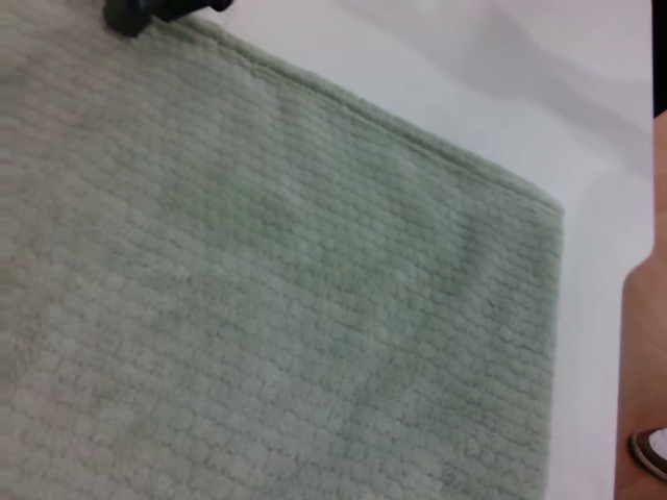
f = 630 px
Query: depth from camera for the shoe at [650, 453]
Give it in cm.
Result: 125.3 cm.
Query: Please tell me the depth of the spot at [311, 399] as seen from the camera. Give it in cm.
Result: 28.8 cm.
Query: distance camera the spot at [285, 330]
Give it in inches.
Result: 11.9 in.
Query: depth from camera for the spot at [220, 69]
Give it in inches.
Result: 15.0 in.
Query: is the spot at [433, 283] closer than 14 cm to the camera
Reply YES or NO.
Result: NO.
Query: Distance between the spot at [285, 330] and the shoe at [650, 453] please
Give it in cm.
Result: 120.8 cm.
